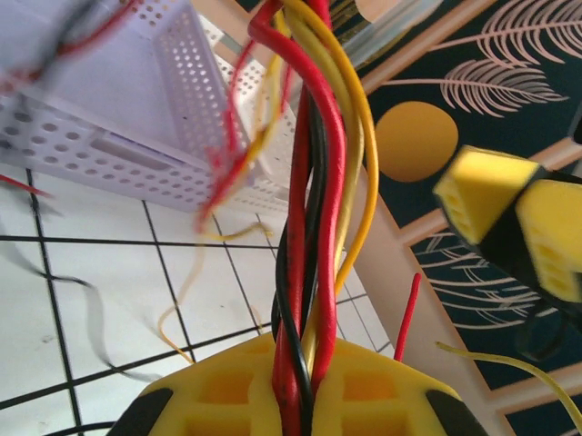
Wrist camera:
Camera distance of the spot at pixel x=155, y=210?
0.356 metres

From where this photo was taken, how far away is the spot at pixel x=402, y=149?
0.786 metres

What's the camera's distance to the spot at pixel x=162, y=284?
0.315 metres

depth of the spot at pixel x=103, y=256
0.281 metres

Find the distance between the spot at pixel x=82, y=121 and the camera.
0.233 metres

